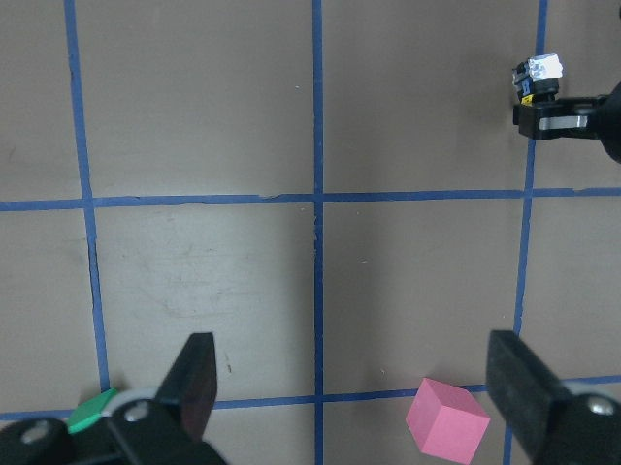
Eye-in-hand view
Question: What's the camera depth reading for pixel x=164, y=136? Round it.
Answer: 46 centimeters

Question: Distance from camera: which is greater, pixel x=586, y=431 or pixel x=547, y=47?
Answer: pixel x=547, y=47

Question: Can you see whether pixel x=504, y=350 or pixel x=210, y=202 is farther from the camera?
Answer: pixel x=210, y=202

